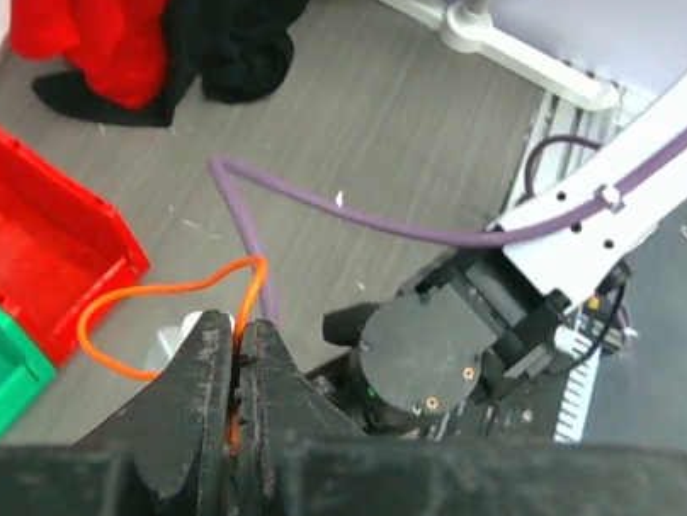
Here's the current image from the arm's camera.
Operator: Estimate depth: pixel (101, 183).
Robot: approximately 26.7 inches
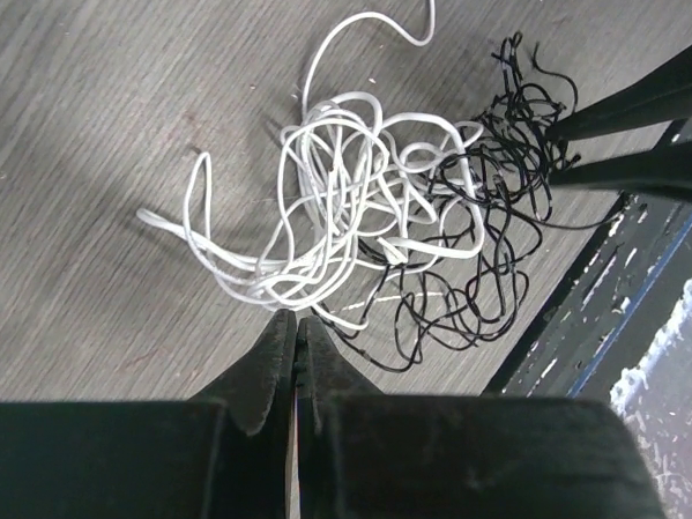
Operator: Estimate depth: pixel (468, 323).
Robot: approximately 10.8 inches
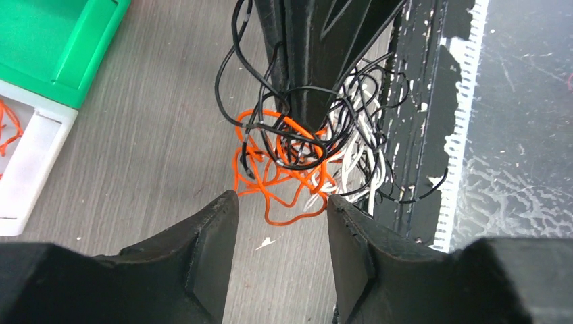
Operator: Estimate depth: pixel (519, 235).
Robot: approximately 16.2 inches
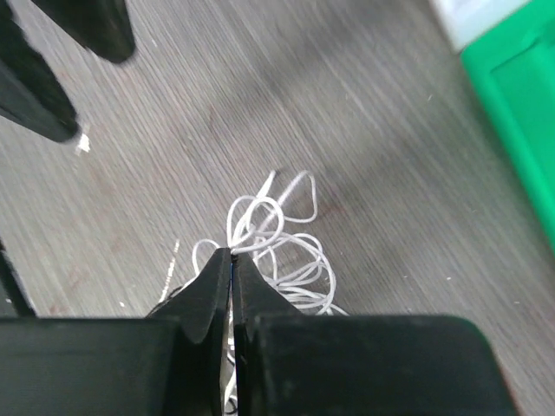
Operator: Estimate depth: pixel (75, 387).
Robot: approximately 1.1 inches
